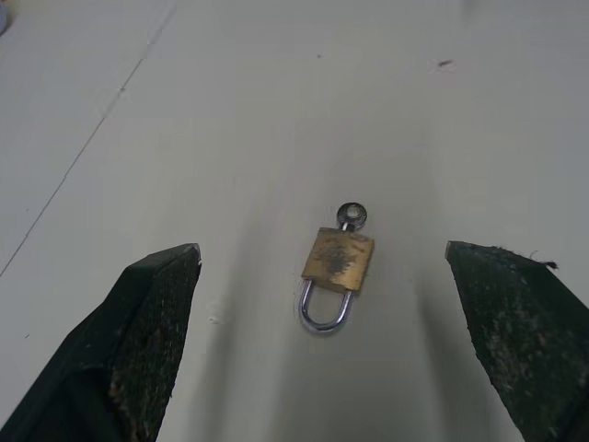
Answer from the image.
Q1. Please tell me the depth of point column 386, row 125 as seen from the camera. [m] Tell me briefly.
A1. Measured from the camera, point column 386, row 125 is 0.181m away.

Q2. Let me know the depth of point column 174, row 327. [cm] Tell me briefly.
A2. The camera sees point column 174, row 327 at a depth of 8.3cm.

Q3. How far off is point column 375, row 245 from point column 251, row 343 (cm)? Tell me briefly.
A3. The distance of point column 251, row 343 from point column 375, row 245 is about 6.5cm.

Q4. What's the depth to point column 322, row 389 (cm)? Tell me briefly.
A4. Point column 322, row 389 lies at roughly 12.9cm from the camera.

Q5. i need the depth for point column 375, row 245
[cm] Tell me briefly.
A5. The range from the camera to point column 375, row 245 is 15.2cm.

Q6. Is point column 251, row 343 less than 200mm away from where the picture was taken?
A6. yes

